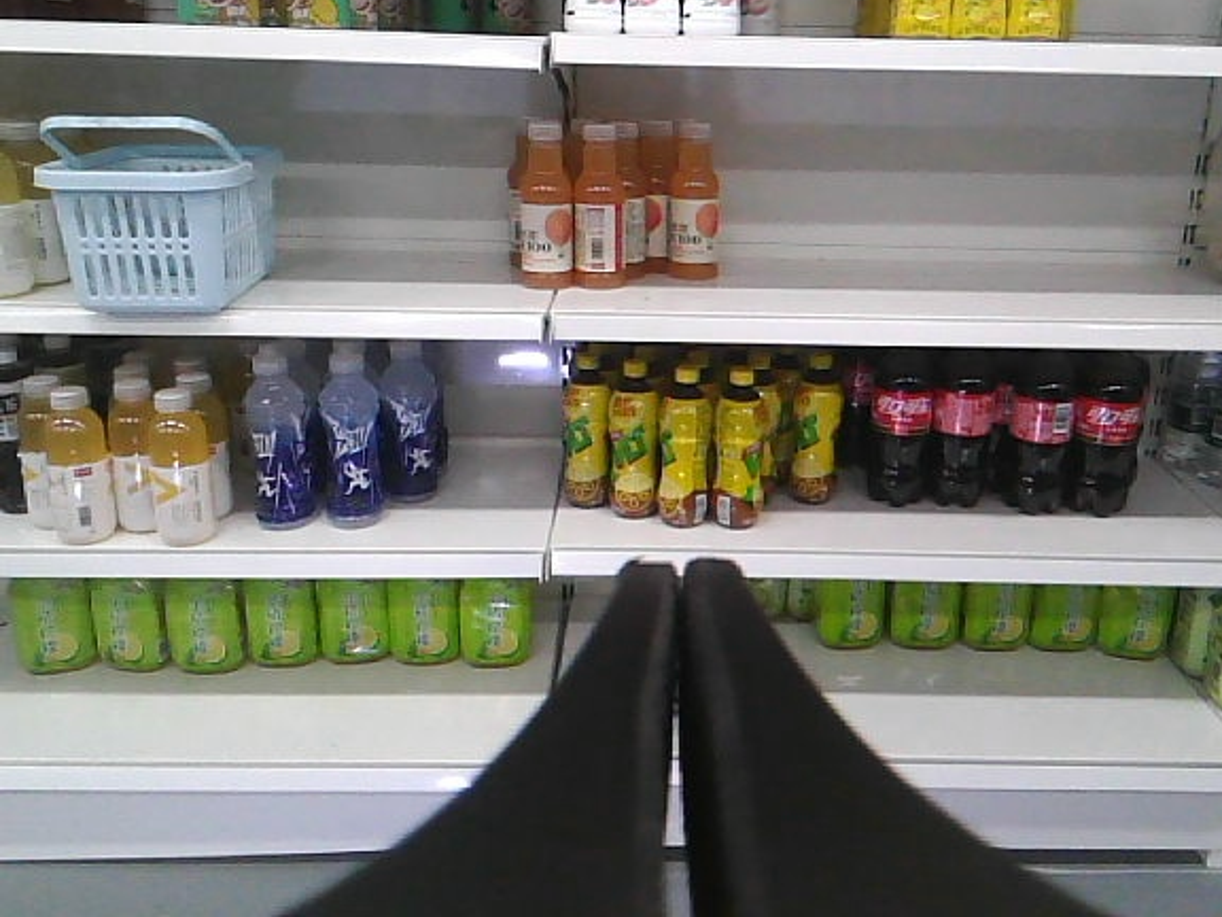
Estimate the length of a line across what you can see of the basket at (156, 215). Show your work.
Real size ≈ 24.4 cm
Endpoints: (56, 215), (274, 215)
Size in the image = 274 − 56 = 218 px
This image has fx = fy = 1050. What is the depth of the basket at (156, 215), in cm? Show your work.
Distance from the camera = focal length × real size / size in the image = 1050 × 24.4 / 218 = 117.5 cm
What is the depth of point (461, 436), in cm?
159.0
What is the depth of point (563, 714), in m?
0.08
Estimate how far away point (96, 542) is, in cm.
125.0
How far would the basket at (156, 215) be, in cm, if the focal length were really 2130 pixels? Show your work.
Distance from the camera = focal length × real size / size in the image = 2130 × 24.4 / 218 = 238.4 cm
